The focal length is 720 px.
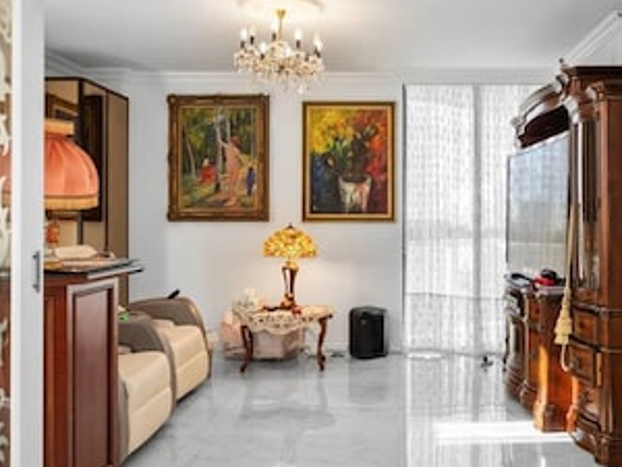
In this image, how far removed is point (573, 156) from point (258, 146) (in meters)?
3.76

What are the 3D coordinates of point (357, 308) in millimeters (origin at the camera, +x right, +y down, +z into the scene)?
(487, 738, 7175)

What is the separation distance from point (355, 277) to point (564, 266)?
3068 mm

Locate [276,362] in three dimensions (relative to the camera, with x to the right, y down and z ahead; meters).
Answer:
(-0.29, 1.19, 6.84)

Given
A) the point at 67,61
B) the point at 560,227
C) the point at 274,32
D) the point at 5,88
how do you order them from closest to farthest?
the point at 5,88, the point at 560,227, the point at 274,32, the point at 67,61

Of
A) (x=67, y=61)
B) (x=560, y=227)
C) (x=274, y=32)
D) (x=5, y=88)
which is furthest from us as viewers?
(x=67, y=61)

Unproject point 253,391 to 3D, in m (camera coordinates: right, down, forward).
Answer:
(-0.42, 1.23, 5.77)

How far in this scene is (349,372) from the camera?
6.43 meters

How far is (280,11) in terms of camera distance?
486 centimetres

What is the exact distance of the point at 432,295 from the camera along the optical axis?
7.21 m

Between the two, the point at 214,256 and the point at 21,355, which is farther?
the point at 214,256

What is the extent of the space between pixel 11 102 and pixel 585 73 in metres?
3.09

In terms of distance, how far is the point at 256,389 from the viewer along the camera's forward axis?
5.83m

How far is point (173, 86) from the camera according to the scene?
7430 millimetres

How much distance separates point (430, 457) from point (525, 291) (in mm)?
1473

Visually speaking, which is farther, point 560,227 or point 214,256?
point 214,256

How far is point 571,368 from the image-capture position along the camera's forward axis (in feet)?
13.8

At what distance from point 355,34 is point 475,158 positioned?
2139mm

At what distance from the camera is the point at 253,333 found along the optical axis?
657 centimetres

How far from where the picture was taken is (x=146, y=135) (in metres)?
7.50

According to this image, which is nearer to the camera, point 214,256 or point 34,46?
point 34,46

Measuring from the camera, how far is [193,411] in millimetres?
5172

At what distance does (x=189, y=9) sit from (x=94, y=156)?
228 centimetres
